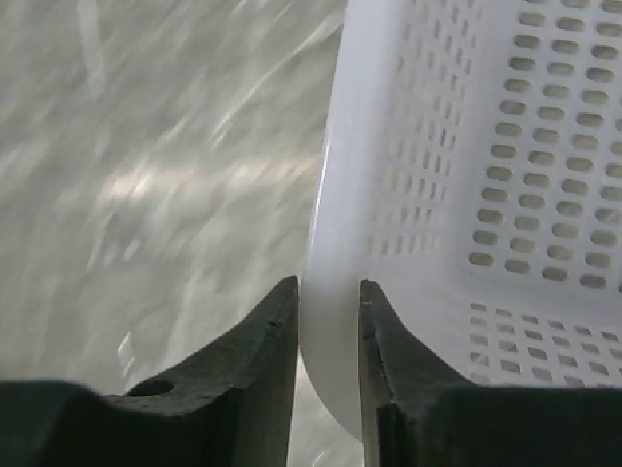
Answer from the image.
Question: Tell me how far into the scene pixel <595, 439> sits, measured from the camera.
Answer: Roughly 0.031 m.

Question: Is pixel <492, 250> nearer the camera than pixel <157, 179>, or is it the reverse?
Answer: Pixel <492, 250>.

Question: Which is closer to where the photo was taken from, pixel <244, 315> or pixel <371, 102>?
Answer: Pixel <371, 102>.

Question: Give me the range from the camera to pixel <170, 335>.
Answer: Roughly 0.264 m.

